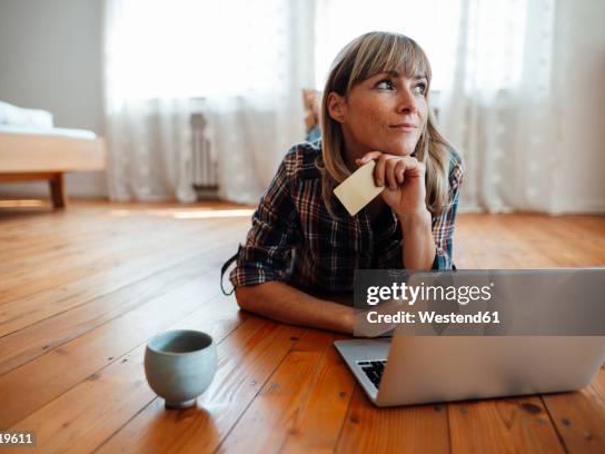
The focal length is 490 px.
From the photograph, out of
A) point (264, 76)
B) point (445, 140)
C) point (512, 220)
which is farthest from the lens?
point (264, 76)

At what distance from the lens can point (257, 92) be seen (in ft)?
10.7

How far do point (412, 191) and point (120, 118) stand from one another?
311cm

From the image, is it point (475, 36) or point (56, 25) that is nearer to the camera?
point (475, 36)

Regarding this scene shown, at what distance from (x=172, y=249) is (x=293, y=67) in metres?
1.82

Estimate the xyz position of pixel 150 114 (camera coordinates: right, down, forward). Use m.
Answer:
(-1.07, -0.80, 3.47)

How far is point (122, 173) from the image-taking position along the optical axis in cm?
354

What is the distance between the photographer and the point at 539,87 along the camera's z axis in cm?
282

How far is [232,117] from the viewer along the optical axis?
3290mm

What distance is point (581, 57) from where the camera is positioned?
2804 millimetres

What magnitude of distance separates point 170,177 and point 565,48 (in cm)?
258

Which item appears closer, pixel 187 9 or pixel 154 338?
pixel 154 338

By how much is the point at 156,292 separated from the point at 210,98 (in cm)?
236

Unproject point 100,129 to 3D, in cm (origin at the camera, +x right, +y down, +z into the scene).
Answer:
(-153, -74, 372)

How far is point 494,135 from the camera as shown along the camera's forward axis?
115 inches

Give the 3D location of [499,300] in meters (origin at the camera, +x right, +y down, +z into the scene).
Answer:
(0.23, 0.09, 0.58)

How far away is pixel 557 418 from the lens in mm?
638

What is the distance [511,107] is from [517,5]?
0.56 m

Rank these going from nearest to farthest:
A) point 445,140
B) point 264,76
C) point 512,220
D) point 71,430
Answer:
1. point 71,430
2. point 445,140
3. point 512,220
4. point 264,76

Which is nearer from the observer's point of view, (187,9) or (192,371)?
(192,371)

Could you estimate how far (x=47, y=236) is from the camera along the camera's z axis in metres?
2.05

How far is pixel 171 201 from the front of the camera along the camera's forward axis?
3449 mm

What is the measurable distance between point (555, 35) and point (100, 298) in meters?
2.77
